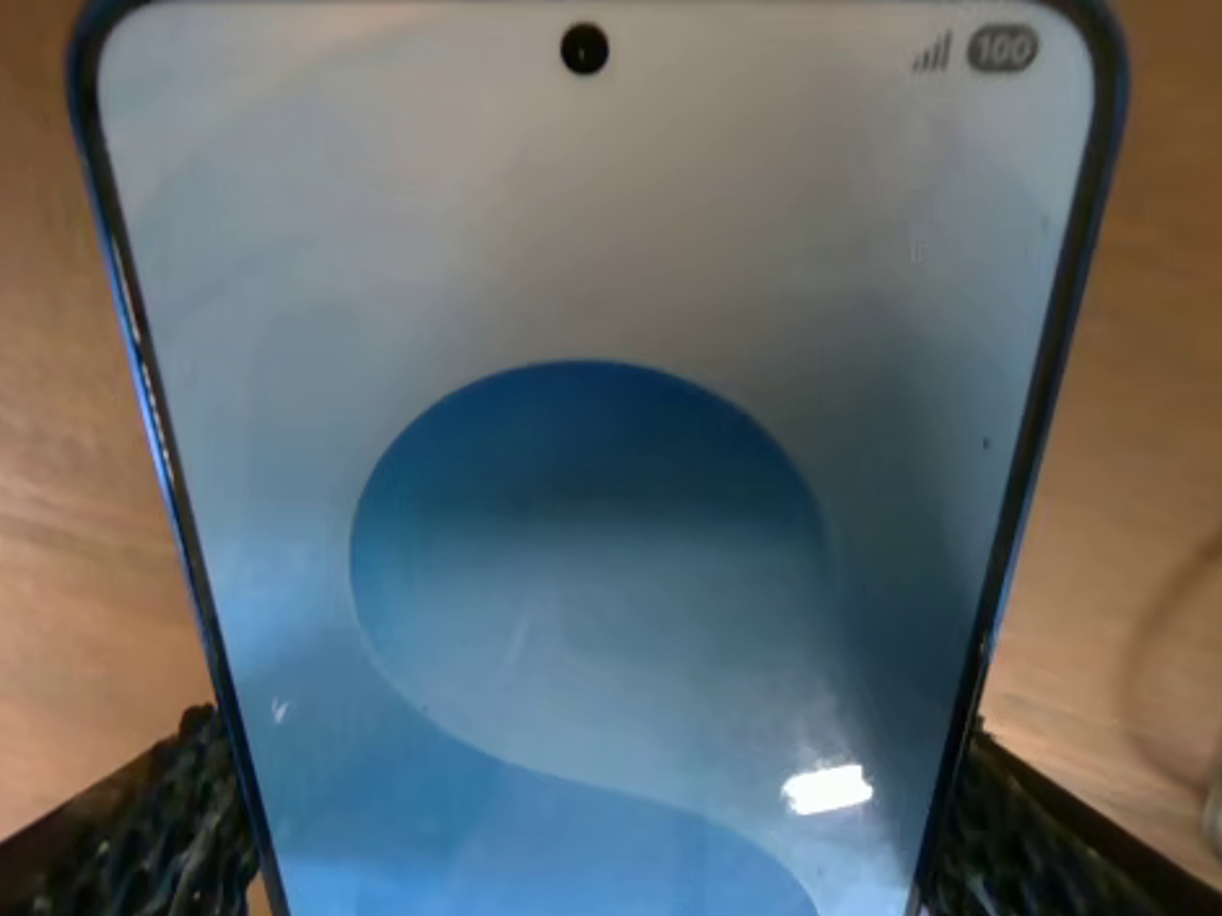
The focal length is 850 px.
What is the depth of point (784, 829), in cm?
9.1
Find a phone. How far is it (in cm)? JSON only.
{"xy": [600, 273], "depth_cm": 6.8}
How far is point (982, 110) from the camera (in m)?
0.062
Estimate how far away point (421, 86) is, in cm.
6.3
